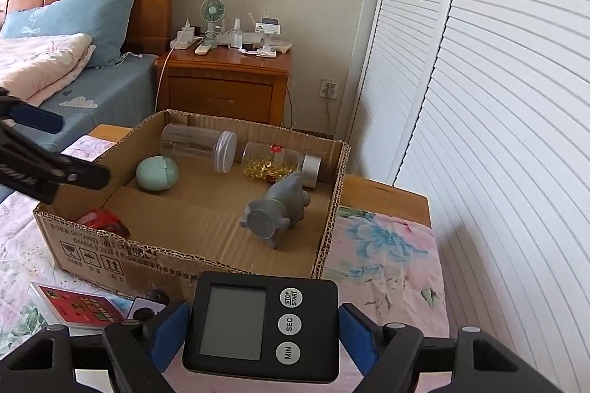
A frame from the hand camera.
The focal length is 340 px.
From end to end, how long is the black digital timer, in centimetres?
5.3 centimeters.
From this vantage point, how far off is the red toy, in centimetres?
30.6 centimeters.
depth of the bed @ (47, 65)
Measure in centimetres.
80.8 centimeters.
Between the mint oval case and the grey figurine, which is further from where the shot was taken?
The mint oval case.
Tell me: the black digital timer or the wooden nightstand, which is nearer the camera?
The black digital timer.
